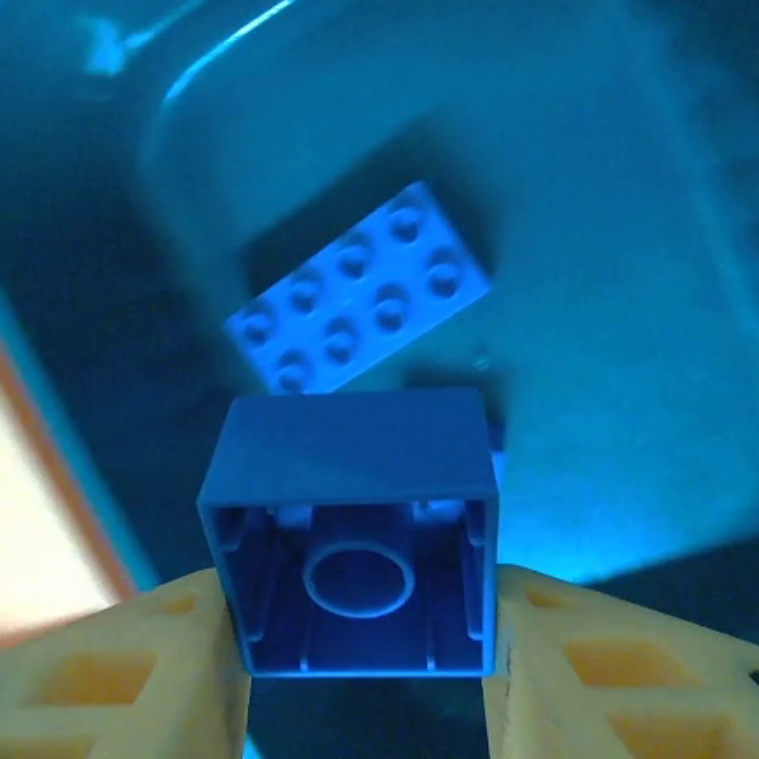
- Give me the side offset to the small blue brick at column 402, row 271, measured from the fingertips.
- 1.2 centimetres right
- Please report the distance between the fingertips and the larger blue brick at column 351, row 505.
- approximately 2.2 centimetres
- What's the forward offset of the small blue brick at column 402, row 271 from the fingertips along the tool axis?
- approximately 9.5 centimetres
